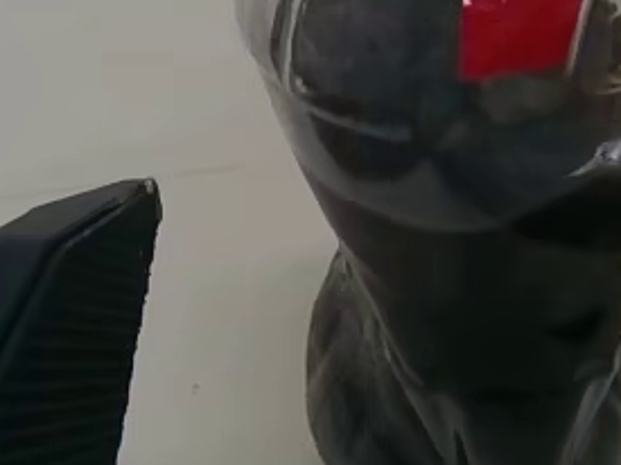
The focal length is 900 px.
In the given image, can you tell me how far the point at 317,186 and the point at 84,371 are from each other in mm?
34

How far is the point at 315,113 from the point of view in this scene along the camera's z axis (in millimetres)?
95

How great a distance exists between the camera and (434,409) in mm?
125

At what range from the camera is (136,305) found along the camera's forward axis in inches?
3.79

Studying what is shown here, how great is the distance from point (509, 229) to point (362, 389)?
5.8cm

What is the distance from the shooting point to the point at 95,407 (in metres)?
0.084

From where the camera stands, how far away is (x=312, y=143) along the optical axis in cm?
9.8

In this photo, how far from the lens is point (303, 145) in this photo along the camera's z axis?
10.0 centimetres

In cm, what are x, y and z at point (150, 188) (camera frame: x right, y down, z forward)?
(-1.7, -0.5, 10.0)

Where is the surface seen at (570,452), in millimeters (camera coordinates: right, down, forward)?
(38, 32, 130)

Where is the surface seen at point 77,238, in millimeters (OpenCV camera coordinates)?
(-20, 0, 82)

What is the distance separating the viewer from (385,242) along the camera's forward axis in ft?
0.321

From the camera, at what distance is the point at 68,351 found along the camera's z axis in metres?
0.078

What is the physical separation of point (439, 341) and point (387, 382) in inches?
1.19

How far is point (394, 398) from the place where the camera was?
13.6 cm
